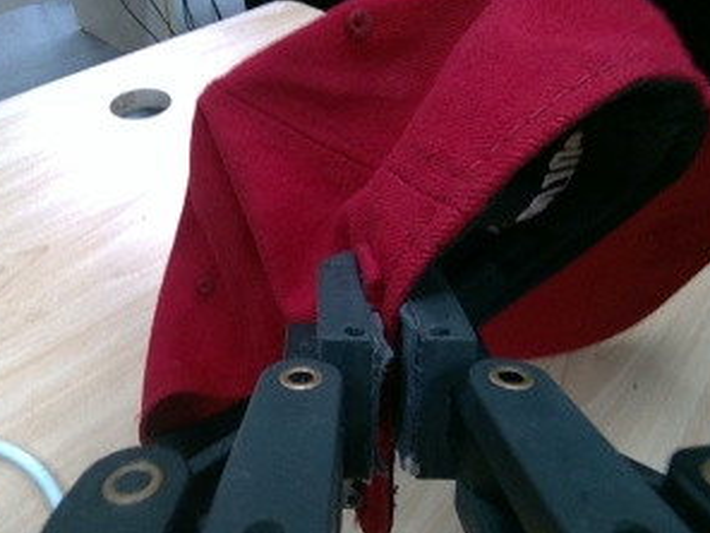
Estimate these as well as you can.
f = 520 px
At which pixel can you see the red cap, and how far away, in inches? [435, 133], 4 inches
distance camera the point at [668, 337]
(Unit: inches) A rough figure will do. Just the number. 11
